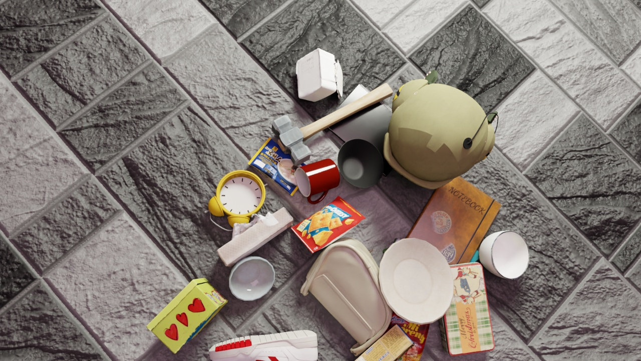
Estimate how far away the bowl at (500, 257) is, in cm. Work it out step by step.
Edges: (478, 254), (529, 254)
Physical size ≈ 12.2 cm
Size in the image = 529 - 478 = 51 px
Focal length ≈ 460 px
Depth = focal length * physical size / size in the image = 460 * 12.2 / 51 = 110.0 cm
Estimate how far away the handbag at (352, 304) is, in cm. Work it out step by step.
Edges: (319, 255), (385, 332)
Physical size ≈ 23.5 cm
Size in the image = sqrt((385 - 319)^2 + (332 - 255)^2) = 101 px
Depth = focal length * physical size / size in the image = 460 * 23.5 / 101 = 107.0 cm
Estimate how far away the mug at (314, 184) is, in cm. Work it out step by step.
Edges: (298, 187), (340, 175)
Physical size ≈ 10.5 cm
Size in the image = sqrt((340 - 298)^2 + (187 - 175)^2) = 44 px
Depth = focal length * physical size / size in the image = 460 * 10.5 / 44 = 109.8 cm
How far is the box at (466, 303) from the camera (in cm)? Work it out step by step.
Edges: (456, 264), (470, 353)
Physical size ≈ 21.2 cm
Size in the image = sqrt((470 - 456)^2 + (353 - 264)^2) = 90 px
Depth = focal length * physical size / size in the image = 460 * 21.2 / 90 = 108.4 cm
